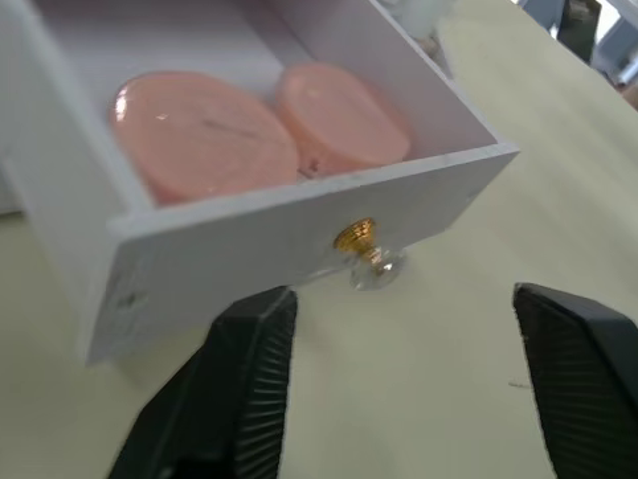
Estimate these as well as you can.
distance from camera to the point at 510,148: 18.1 centimetres
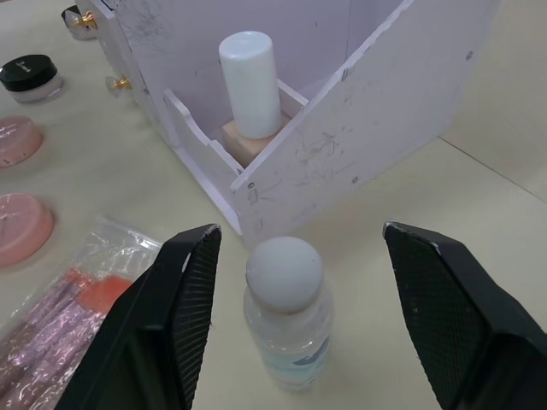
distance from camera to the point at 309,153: 18.0 centimetres
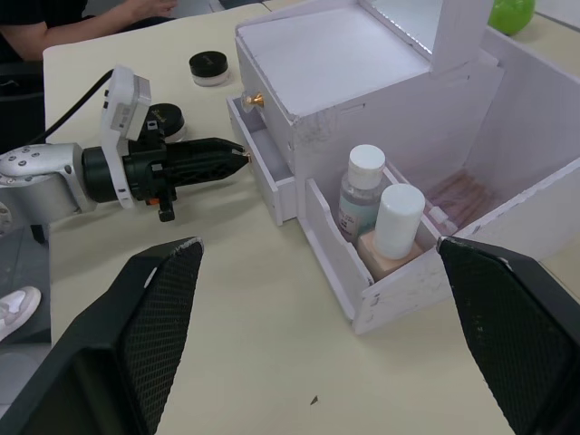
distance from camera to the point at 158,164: 30.0 centimetres
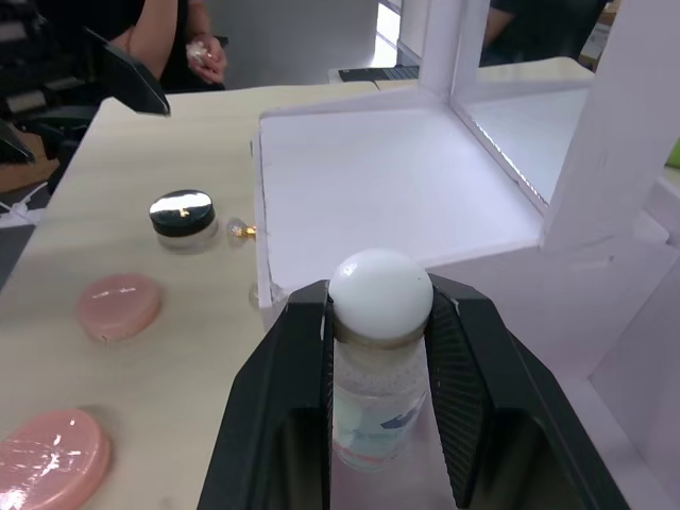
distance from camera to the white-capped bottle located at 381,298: 8.4 centimetres
